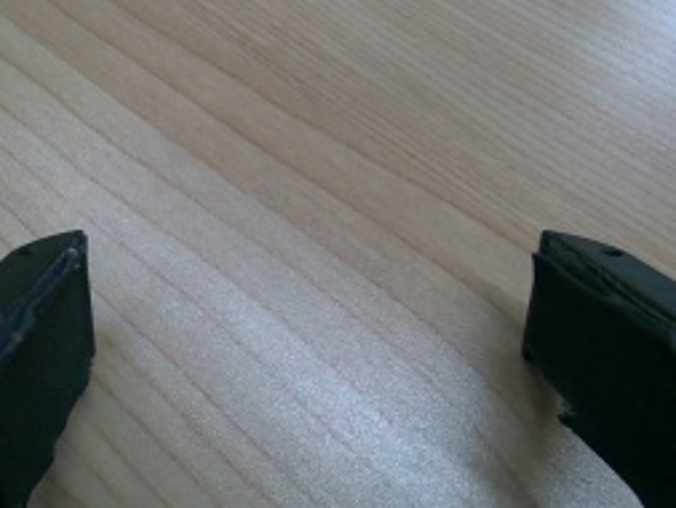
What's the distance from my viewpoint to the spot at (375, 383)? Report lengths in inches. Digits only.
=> 4.1
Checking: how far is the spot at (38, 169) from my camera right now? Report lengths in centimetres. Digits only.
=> 11.4
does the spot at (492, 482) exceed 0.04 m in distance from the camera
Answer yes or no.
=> Yes
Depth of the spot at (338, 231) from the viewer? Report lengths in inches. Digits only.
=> 4.6
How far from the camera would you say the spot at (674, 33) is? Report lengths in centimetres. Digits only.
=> 15.1
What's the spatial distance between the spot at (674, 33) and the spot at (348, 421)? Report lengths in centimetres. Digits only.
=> 12.5
